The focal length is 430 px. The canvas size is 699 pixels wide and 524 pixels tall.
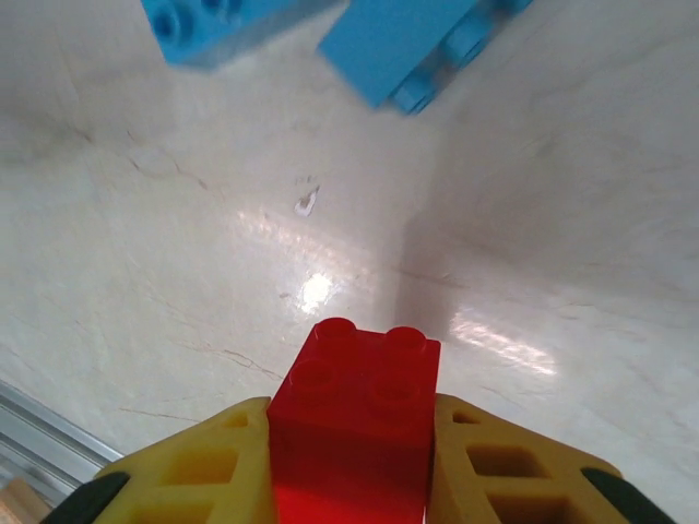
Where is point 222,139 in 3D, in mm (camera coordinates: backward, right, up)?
(-143, -41, 41)

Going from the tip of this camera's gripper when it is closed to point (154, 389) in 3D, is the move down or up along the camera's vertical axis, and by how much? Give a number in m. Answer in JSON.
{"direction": "down", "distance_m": 0.022}

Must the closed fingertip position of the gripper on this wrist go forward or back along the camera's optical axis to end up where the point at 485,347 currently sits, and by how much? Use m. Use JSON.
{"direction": "forward", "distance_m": 0.046}

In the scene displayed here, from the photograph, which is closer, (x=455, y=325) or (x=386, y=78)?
(x=386, y=78)

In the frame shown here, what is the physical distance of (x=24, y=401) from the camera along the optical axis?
228mm

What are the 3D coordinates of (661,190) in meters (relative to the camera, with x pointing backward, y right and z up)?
(-0.110, 0.082, 0.019)

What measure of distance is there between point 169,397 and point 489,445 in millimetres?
162

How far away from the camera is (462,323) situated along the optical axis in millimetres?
139

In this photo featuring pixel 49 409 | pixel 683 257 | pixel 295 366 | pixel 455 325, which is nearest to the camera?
pixel 295 366

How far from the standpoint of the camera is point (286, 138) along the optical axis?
0.136m

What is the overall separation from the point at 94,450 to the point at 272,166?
0.618 ft

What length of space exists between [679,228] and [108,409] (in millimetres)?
240

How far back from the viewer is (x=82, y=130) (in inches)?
6.23

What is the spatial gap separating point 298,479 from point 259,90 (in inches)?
4.40

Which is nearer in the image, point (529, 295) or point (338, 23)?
point (338, 23)

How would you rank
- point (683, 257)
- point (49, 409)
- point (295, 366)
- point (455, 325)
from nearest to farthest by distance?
point (295, 366), point (683, 257), point (455, 325), point (49, 409)

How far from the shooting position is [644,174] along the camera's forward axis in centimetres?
11.0

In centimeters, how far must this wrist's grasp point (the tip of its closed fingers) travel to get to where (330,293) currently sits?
6.2

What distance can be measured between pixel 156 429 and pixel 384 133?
0.173m

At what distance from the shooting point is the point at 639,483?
0.455ft

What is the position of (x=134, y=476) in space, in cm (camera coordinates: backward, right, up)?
(-6.2, -3.0, -3.1)

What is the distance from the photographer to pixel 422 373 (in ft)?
0.273

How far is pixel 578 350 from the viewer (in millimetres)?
130

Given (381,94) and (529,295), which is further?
(529,295)

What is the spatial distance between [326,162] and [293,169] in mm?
12

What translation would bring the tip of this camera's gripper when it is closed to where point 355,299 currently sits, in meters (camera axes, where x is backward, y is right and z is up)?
(-0.055, 0.002, 0.023)

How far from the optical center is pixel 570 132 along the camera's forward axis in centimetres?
11.2
